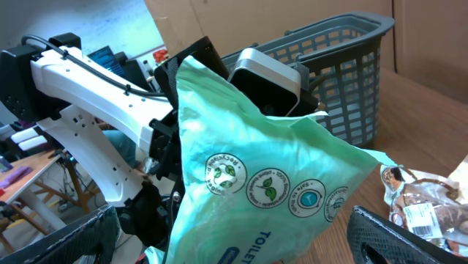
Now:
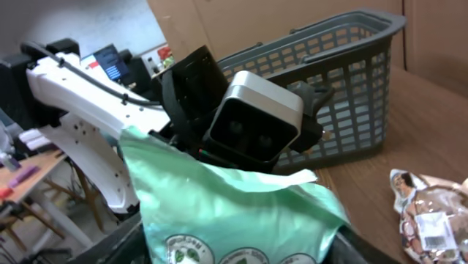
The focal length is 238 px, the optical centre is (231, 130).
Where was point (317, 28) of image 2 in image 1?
[311, 30]
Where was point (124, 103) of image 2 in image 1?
[127, 93]
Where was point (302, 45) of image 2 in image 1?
[296, 46]
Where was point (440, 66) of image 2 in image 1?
[428, 68]
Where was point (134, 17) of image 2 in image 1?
[130, 19]
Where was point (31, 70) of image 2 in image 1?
[35, 61]
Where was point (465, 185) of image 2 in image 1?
[450, 178]
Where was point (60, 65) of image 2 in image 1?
[63, 57]
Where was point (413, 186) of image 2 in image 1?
[402, 180]
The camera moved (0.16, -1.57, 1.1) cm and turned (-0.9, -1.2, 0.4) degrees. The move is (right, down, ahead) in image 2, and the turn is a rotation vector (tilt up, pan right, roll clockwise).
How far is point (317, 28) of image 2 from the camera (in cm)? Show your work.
In image 1: (311, 30)
Lens distortion: small
Without the rotation = (311, 30) rotated by (0.9, 1.2, -0.4) degrees = (316, 24)
Parallax in y = 24 - 28 = -4 px, too small to triangulate
Estimated depth ≈ 63.1 cm
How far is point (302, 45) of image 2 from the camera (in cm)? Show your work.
In image 1: (296, 46)
Lens distortion: small
Without the rotation = (296, 46) rotated by (0.9, 1.2, -0.4) degrees = (301, 41)
Parallax in y = 41 - 45 = -4 px, too small to triangulate
Estimated depth ≈ 65.5 cm
